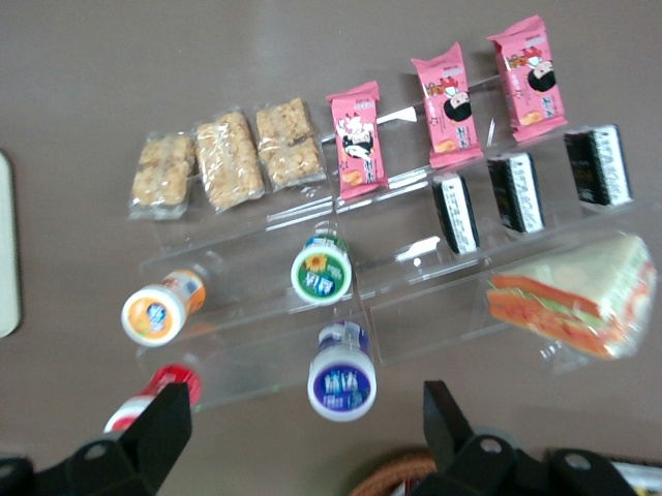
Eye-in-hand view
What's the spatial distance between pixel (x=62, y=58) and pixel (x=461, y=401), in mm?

About 697 mm.

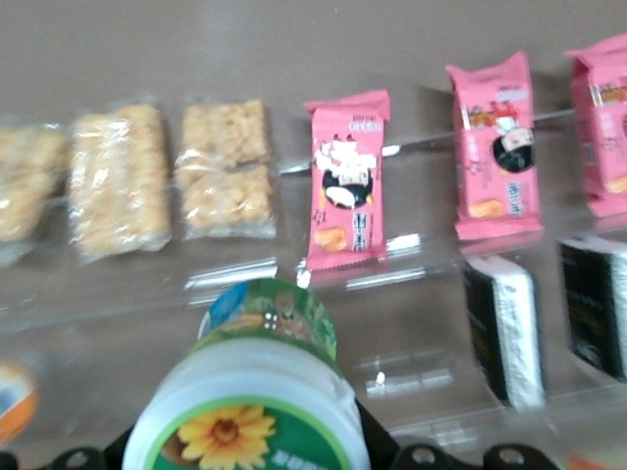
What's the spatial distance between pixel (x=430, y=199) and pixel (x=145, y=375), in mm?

About 268 mm.

